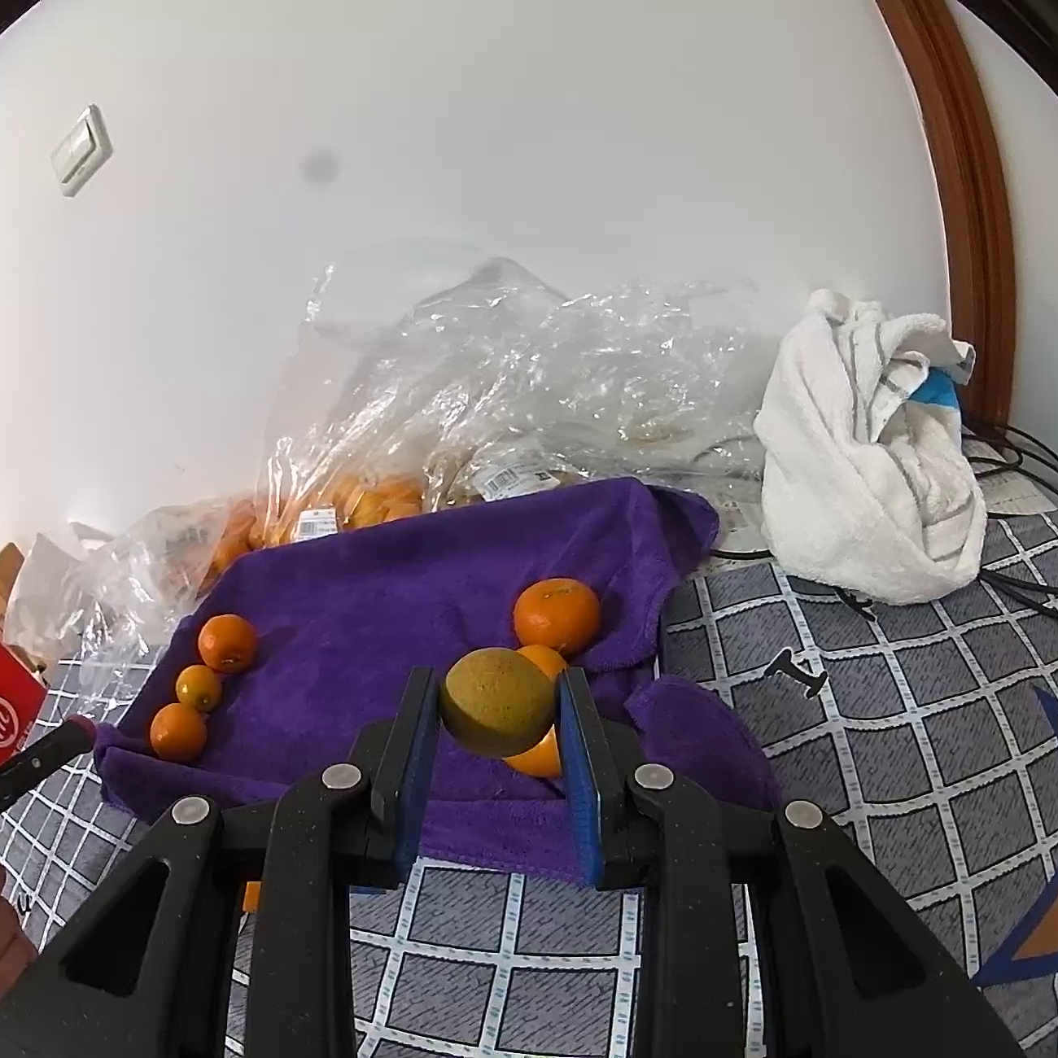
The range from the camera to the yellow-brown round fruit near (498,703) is 105 mm.
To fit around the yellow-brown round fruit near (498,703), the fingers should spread 26 mm.
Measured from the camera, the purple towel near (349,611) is 336 mm away.
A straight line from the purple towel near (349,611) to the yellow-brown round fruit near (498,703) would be 252 mm long.
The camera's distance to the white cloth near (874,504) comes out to 172 mm.
